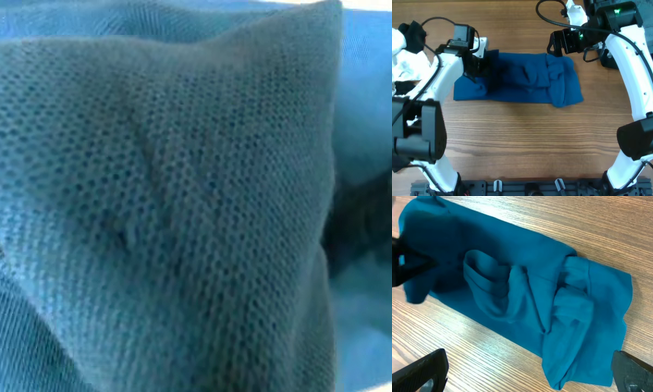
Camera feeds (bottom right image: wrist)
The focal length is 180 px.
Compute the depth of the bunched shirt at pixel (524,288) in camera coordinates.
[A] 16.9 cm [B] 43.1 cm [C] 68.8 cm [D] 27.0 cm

[D] 27.0 cm

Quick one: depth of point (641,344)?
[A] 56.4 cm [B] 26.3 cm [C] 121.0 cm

[B] 26.3 cm

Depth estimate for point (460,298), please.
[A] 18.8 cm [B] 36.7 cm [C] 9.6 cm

[B] 36.7 cm

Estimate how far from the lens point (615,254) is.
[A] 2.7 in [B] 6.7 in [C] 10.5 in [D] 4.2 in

[C] 10.5 in

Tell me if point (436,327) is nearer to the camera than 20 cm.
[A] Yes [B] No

[B] No

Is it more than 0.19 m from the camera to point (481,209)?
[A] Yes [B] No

[A] Yes

